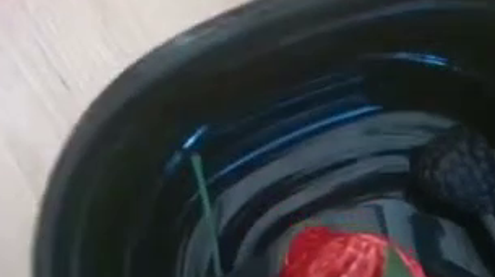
I need the width of the dark berry @ (460, 172). A rough figure will do.
27 mm

i need the depth for the black oval tupperware @ (111, 159)
A: 126 mm
B: 275 mm
C: 1323 mm
D: 604 mm
A

The black oval tupperware @ (111, 159) is how far from the dark berry @ (460, 172)?
A: 29 mm
B: 172 mm
C: 53 mm
D: 95 mm
D

What's the z-distance of the dark berry @ (460, 172) from the camera?
A: 37 mm
B: 60 mm
C: 96 mm
D: 153 mm
D

